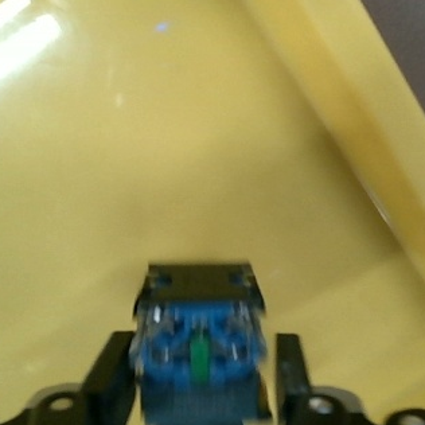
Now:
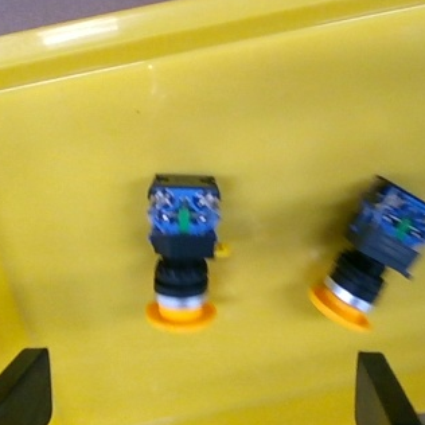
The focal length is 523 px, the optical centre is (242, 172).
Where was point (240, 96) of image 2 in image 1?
out of view
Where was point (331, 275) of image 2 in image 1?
hidden
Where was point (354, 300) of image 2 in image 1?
hidden
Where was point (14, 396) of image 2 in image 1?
on the gripper
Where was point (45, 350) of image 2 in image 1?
on the gripper
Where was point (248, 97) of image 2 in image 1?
out of view
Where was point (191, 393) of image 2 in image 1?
out of view
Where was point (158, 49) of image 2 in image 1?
out of view
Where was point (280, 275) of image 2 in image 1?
hidden
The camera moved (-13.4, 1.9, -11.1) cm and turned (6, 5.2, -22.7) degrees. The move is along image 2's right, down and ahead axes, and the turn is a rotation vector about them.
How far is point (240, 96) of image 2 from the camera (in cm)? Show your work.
Match in image 1: out of view, so can't triangulate
Estimated depth ≈ 27.7 cm
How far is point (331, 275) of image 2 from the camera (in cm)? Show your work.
Match in image 1: hidden, so can't triangulate
Estimated depth ≈ 28.9 cm
